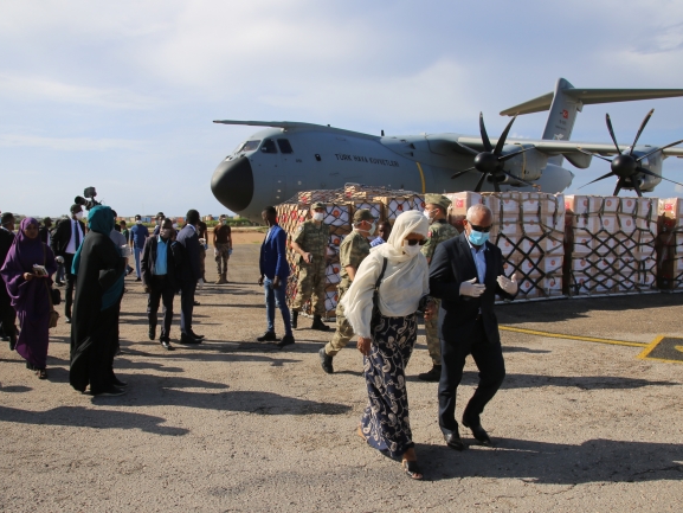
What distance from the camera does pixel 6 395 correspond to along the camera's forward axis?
19.1 ft

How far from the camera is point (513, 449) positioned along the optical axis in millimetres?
4304

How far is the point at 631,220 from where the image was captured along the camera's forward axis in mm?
12837

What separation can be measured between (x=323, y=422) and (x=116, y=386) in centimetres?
245

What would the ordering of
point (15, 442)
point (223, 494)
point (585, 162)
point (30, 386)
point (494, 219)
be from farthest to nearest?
point (585, 162) > point (494, 219) > point (30, 386) > point (15, 442) > point (223, 494)

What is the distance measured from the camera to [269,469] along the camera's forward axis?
13.1ft

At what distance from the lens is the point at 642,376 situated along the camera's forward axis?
20.5ft

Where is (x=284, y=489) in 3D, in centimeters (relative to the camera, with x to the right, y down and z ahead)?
(-37, 154, 370)

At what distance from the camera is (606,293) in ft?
41.7

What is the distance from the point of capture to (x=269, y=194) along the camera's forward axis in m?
15.0

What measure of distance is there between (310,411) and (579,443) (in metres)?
2.33

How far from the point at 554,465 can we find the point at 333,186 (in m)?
12.5

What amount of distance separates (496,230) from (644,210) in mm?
4279

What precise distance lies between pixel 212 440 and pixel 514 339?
17.2ft

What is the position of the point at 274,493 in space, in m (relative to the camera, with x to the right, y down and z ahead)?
(-0.44, 1.54, 3.64)

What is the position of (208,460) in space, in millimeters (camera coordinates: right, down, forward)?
(-984, 1512, 4166)

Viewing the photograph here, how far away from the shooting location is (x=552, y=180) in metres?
22.5

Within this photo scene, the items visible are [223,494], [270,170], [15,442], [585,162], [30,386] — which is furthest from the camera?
[585,162]

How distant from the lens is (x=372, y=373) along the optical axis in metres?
4.09

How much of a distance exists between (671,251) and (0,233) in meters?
13.9

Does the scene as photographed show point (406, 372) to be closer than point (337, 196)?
Yes

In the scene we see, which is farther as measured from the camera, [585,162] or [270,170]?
[585,162]

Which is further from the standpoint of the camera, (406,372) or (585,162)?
(585,162)
